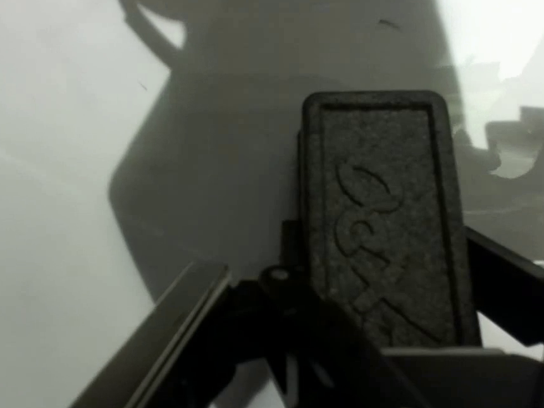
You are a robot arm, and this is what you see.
Compare the depth of the surface at (x=357, y=117) and the surface at (x=138, y=281). Which is farther?
Answer: The surface at (x=138, y=281)
Distance of the board eraser near (x=384, y=212) from the lens?
Answer: Around 140 mm
What depth would a depth sensor at the camera report for the surface at (x=487, y=92)?
Answer: Around 188 mm
Depth to the surface at (x=247, y=6), please.
Answer: Around 217 mm
How far off is the surface at (x=539, y=382) from whoever took this picture?
Answer: Around 77 mm
Which sits further from the lens, the surface at (x=433, y=167) or the surface at (x=520, y=226)?
Answer: The surface at (x=520, y=226)
If I drew a straight line from the board eraser near (x=384, y=212) to the surface at (x=357, y=117), how long would it be?
Answer: Around 35 mm
how far is the surface at (x=539, y=382) from the surface at (x=247, y=6) in real life
Answer: Around 195 mm
